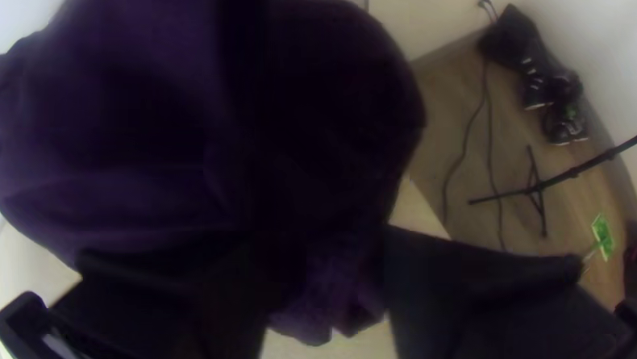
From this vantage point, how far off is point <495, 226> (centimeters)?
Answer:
about 96.1 cm
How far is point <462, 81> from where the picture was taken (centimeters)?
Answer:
about 108.1 cm
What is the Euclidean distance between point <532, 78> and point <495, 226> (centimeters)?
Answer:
about 71.0 cm
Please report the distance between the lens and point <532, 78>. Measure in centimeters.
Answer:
about 93.7 cm
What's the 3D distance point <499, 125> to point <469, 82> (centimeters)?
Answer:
about 24.1 cm
